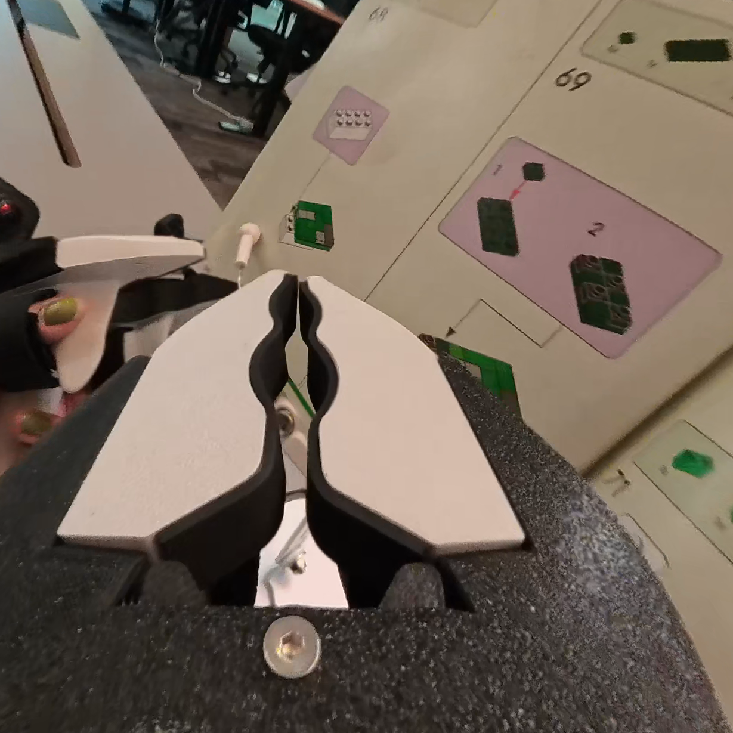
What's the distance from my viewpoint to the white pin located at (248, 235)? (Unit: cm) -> 21
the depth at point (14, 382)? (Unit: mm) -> 166
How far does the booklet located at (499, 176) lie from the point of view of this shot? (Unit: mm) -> 155
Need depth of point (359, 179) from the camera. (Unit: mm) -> 185
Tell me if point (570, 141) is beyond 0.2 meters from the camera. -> No.
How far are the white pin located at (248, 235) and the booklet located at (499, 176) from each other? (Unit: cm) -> 11
